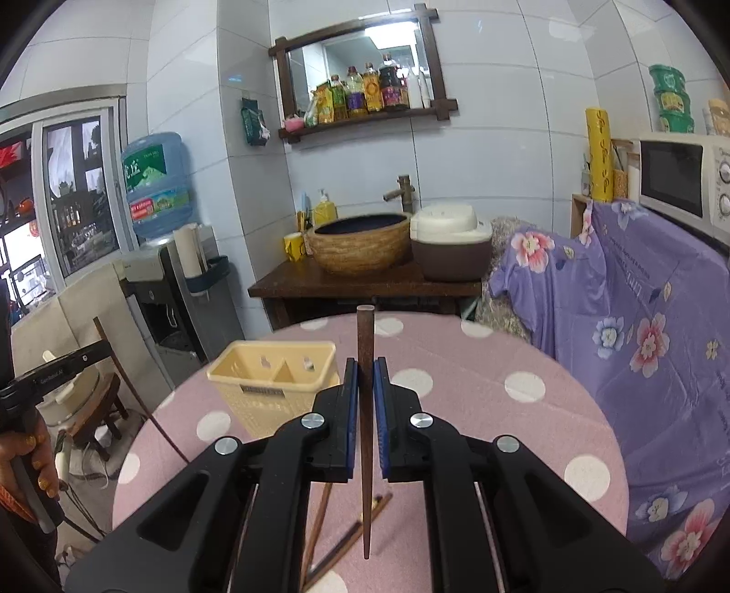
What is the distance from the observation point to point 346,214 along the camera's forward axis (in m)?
1.23

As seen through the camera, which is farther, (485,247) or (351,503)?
(485,247)

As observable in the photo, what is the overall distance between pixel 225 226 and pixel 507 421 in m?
1.05

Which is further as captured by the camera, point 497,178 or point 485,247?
point 497,178

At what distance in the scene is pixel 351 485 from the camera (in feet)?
0.93

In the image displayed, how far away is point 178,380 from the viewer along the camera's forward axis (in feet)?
3.37

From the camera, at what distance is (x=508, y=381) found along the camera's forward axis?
1.291 ft

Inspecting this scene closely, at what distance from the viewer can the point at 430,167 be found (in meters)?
1.05

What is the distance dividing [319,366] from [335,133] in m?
1.10

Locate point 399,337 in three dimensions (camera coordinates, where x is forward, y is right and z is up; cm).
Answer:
(56.4, 7.1, -8.7)

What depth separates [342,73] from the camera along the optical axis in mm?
943

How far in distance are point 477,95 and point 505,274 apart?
2.516ft

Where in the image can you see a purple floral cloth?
(629, 310)

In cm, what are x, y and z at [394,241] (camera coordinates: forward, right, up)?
(85.3, 9.3, 16.4)

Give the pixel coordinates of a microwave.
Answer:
(685,182)

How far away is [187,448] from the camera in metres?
0.34

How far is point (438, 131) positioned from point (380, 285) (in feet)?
2.29

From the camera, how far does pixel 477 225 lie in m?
0.72

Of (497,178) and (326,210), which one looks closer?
(497,178)
